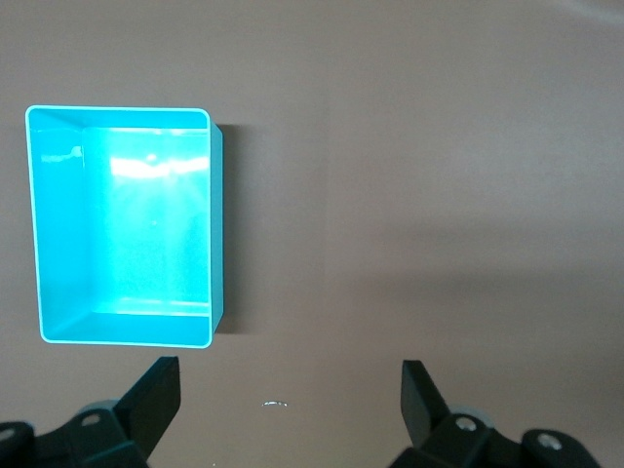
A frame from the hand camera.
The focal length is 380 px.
point (257, 228) observed depth: 59.9 centimetres
point (486, 386) z distance from camera: 63.0 centimetres
point (597, 270) depth from viewpoint: 60.2 centimetres
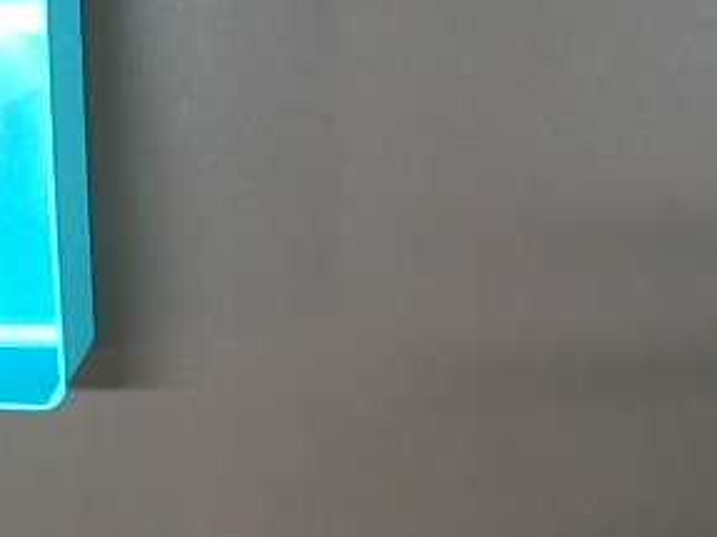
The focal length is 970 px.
point (630, 233) observed depth: 63.4 centimetres
point (231, 455) z distance from camera: 65.8 centimetres
point (81, 515) depth from viewpoint: 66.5 centimetres
